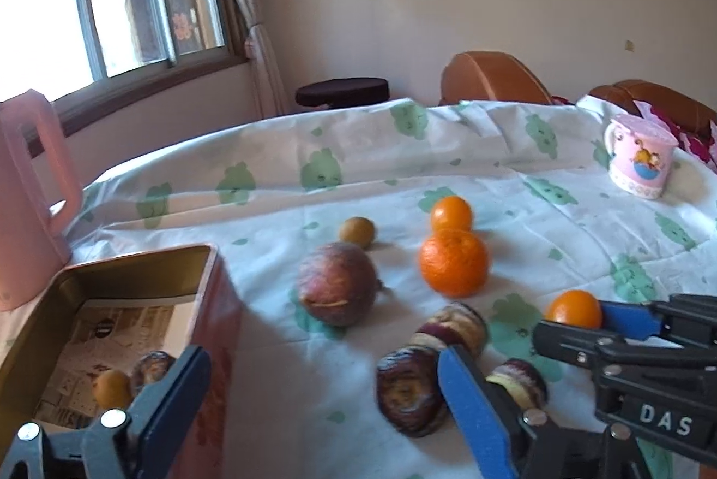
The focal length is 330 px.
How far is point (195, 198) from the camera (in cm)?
33.1
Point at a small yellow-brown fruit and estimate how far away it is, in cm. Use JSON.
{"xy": [110, 391], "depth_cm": 14.6}
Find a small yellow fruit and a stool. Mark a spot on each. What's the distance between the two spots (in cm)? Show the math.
Small yellow fruit: at (356, 230), depth ≈ 24.6 cm
Stool: at (356, 90), depth ≈ 178.7 cm
Offset in the image plane ≈ 99.8 cm
Depth offset = 178.7 - 24.6 = 154.1 cm
Straight-line distance = √(offset in the image plane² + depth offset²) = √(99.8² + 154.1²) = 183.6 cm
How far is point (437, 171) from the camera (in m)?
0.333
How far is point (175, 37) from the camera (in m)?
1.364
